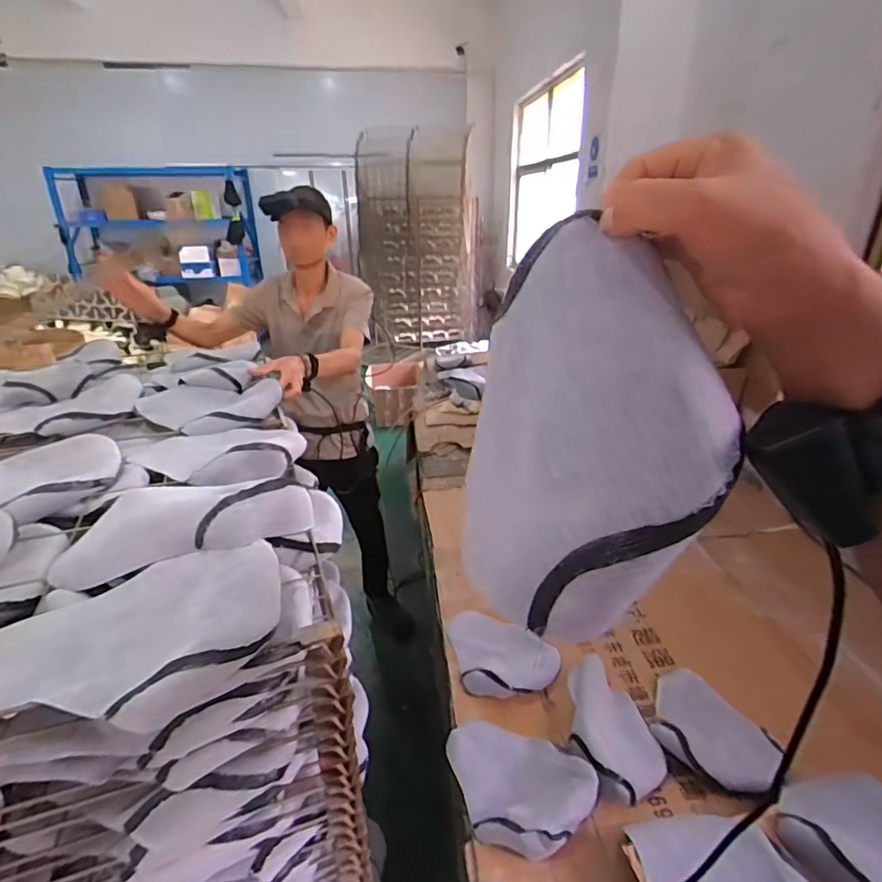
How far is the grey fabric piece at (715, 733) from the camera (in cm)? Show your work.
Edges: (656, 688), (771, 785)
Actual size ≈ 27.0 cm
Apparent size = √((771 − 656)² + (785 − 688)²) = 150 px
Focal length ≈ 530 px
Distance from the camera = focal length × actual size / apparent size = 530 × 27.0 / 150 = 95.4 cm
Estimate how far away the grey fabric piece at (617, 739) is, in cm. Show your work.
Edges: (576, 666), (646, 798)
Actual size ≈ 27.9 cm
Apparent size = √((646 − 576)² + (798 − 666)²) = 149 px
Distance from the camera = focal length × actual size / apparent size = 530 × 27.9 / 149 = 99.2 cm
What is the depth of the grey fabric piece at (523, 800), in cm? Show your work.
Edges: (446, 750), (596, 804)
Actual size ≈ 27.6 cm
Apparent size = √((596 − 446)² + (804 − 750)²) = 159 px
Distance from the camera = focal length × actual size / apparent size = 530 × 27.6 / 159 = 92.0 cm
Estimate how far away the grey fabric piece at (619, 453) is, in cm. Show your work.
Edges: (642, 240), (573, 642)
Actual size ≈ 21.4 cm
Apparent size = √((642 − 573)² + (642 − 240)²) = 408 px
Distance from the camera = focal length × actual size / apparent size = 530 × 21.4 / 408 = 27.8 cm
